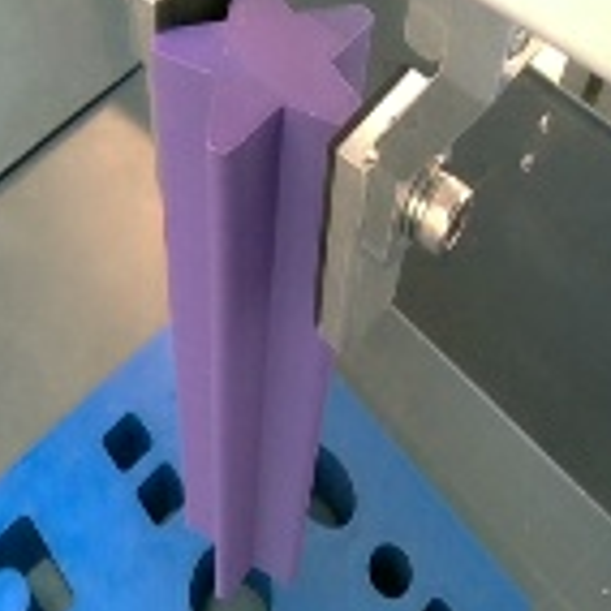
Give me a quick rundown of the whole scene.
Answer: A tall purple piece is upright against the gripper hardware, over a blue board with several cutouts in it. A bracket with a bolt is on the right, next to a dark panel. The surface behind the board is a plain greyish tan.
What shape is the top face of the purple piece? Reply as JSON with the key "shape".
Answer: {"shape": "star"}
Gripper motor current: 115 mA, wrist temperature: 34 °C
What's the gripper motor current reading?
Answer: The gripper motor current is 115 mA.
Can you tell me whether the surface at x=178, y=118 or the surface at x=522, y=608 is closer to the camera?
Answer: surface at x=178, y=118
Guess how far the prism at x=256, y=294 is from the lens. (in m) Roughly is fine.
Answer: 0.14
depth of the surface at x=88, y=96
(in m) Roughly is fine.
Answer: 0.55
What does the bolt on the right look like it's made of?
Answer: It looks like it's made of shiny metal.
